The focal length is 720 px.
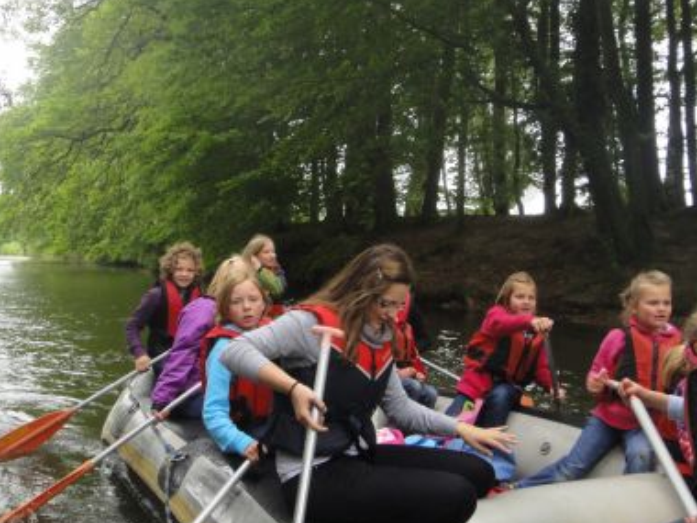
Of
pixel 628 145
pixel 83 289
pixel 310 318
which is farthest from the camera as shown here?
pixel 83 289

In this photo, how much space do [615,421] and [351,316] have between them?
78.3 inches

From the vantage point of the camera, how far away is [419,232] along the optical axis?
1920 cm

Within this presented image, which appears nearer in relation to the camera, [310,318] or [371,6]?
[310,318]

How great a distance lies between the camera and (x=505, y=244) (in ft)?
54.4

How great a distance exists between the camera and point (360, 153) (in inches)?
589

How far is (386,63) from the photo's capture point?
1084cm

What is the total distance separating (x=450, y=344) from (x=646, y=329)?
23.0 ft

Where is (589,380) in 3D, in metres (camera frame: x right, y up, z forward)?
(1.30, -0.64, 3.90)

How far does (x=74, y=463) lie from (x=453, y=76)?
28.3 feet

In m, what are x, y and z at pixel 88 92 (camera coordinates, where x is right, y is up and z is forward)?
(-5.98, 3.89, 16.25)

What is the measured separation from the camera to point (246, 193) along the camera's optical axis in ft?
60.6

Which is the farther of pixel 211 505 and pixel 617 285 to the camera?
pixel 617 285

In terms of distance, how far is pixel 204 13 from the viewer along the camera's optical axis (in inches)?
430

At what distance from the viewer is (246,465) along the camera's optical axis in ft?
10.5

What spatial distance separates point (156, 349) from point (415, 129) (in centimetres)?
781

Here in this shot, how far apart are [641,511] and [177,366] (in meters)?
3.11

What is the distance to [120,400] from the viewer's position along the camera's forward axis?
19.9 ft

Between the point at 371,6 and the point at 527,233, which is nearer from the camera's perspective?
the point at 371,6

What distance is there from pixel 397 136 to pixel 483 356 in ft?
29.4

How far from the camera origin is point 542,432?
4596mm

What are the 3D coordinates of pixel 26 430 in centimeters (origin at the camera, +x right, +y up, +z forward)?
(-258, -135, 578)

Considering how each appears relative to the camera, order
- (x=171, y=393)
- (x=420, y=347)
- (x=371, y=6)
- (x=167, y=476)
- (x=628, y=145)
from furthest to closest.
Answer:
(x=628, y=145), (x=371, y=6), (x=420, y=347), (x=171, y=393), (x=167, y=476)
